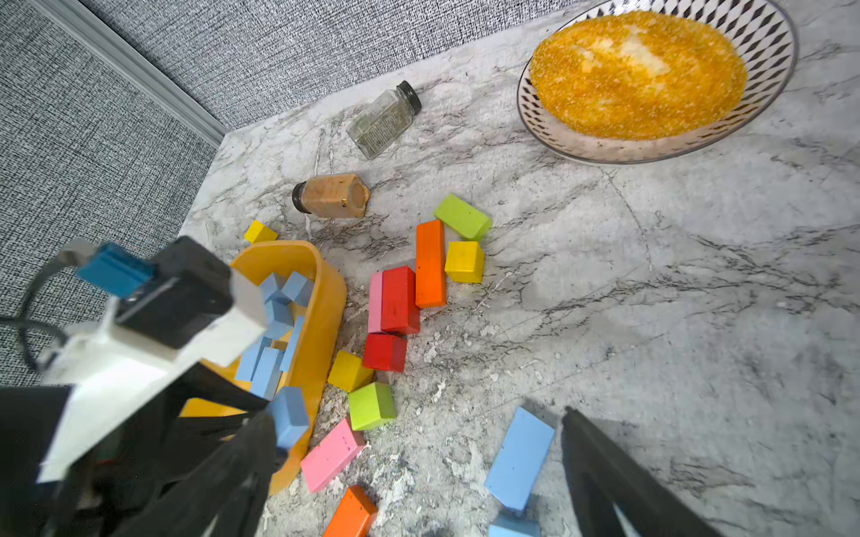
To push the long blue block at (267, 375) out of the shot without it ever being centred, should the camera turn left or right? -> Right.
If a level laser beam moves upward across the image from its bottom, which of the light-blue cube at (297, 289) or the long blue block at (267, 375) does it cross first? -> The long blue block.
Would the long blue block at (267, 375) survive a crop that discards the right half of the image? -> Yes.
